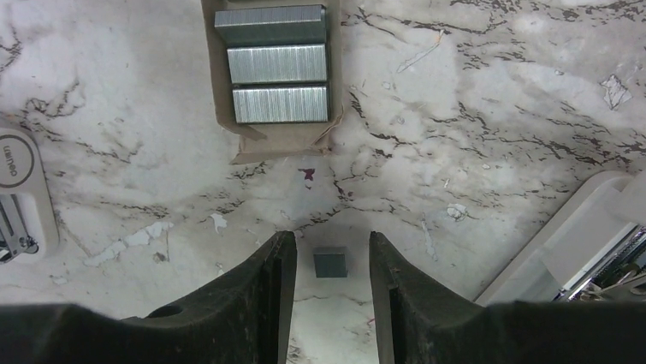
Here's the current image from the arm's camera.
**Question:** How far must the arm move sideways so the gripper is aligned with the stapler near (18,227)? In mm, please.
**Answer:** 135 mm left.

**Question:** What's the approach distance from the fingertips to the stapler near (18,227)? In mm, please.
**Answer:** 9 mm.

